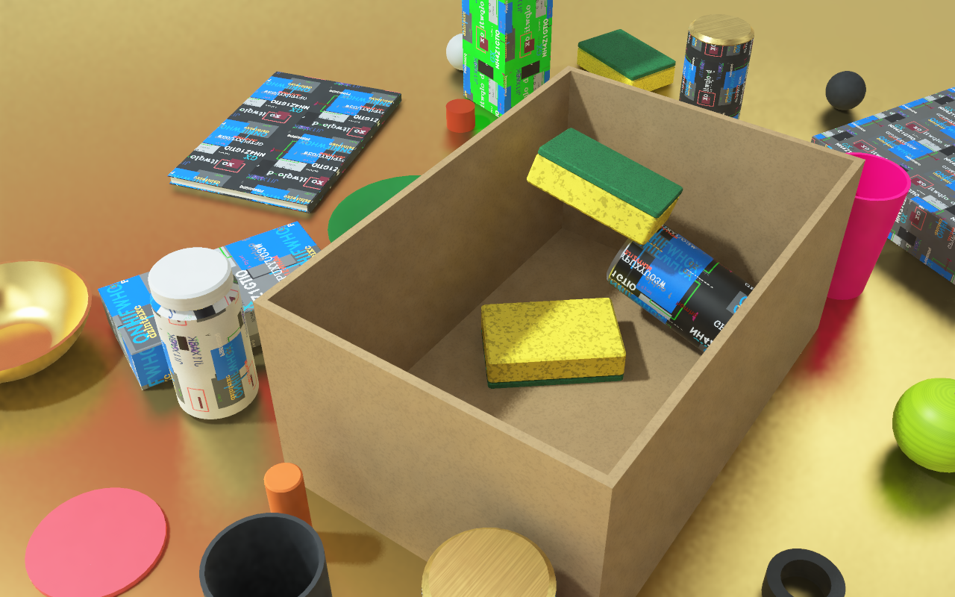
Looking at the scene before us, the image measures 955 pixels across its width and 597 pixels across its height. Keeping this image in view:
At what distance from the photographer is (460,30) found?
1.311 meters

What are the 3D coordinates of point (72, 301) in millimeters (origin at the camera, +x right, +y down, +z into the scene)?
(-347, 3, 877)

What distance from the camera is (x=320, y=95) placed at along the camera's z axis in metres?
1.166

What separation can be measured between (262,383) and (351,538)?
175 mm

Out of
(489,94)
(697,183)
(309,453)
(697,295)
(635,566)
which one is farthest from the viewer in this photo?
(489,94)

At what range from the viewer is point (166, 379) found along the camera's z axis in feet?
2.724

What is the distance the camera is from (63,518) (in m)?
0.723

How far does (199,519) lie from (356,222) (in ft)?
1.152

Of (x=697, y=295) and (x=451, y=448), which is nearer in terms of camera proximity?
(x=451, y=448)

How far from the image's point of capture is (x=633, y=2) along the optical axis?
1370mm

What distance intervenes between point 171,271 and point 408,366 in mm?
205

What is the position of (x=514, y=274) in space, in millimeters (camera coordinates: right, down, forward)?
(34, -21, 928)

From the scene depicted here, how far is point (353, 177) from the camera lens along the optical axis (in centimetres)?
105.6

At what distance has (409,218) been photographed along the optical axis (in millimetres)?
750

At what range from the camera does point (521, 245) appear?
92.3cm

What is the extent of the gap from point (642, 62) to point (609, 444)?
22.27 inches
